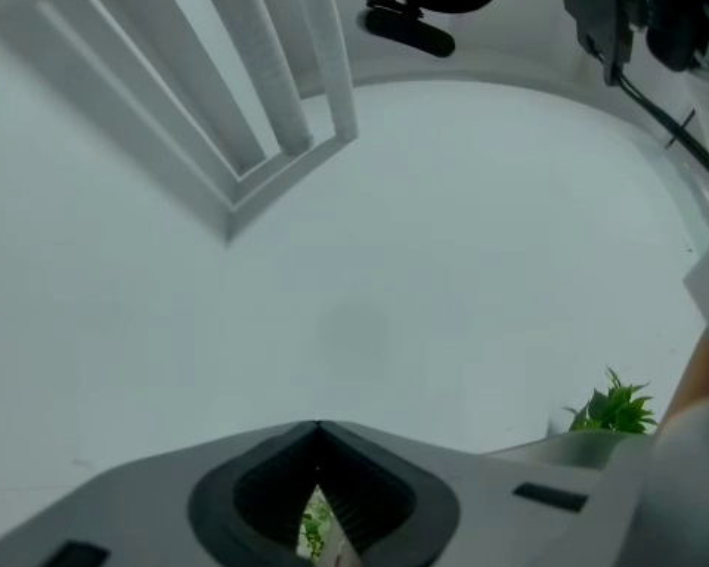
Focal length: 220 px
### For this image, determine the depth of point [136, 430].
26.1 cm

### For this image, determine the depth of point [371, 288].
60.6 cm

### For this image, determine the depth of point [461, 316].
54.9 cm

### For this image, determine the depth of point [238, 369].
55.6 cm

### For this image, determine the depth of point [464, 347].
51.9 cm

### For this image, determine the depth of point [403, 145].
81.1 cm

